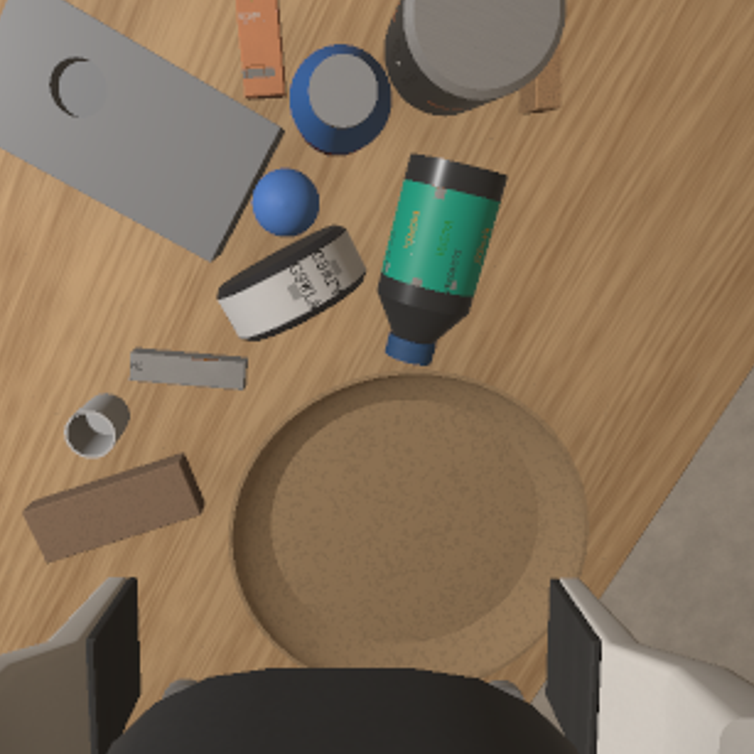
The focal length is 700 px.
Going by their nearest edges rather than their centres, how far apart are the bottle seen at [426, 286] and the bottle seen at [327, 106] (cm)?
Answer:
2
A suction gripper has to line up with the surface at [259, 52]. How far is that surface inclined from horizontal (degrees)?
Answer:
0
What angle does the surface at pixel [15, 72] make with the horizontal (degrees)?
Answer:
0
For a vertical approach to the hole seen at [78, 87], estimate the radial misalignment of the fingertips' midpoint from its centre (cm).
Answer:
18
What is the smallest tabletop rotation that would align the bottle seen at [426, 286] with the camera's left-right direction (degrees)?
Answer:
76
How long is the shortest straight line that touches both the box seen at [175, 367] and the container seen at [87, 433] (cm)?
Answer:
2
